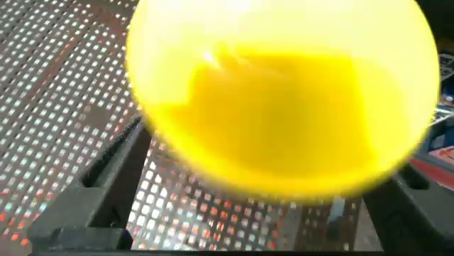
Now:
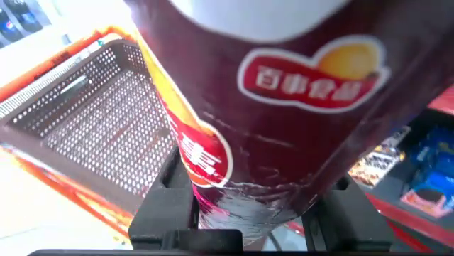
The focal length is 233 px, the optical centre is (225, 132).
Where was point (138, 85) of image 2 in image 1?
[43, 5]
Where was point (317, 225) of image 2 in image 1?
on the gripper
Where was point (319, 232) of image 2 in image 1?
on the gripper
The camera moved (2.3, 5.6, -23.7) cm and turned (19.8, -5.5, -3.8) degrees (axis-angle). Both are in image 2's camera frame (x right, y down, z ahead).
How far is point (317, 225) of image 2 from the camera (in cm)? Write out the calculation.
In image 1: it moves with the camera, so can't triangulate
Depth ~ 8.3 cm
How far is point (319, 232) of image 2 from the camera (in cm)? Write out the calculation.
In image 1: it moves with the camera, so can't triangulate
Depth ~ 8.1 cm
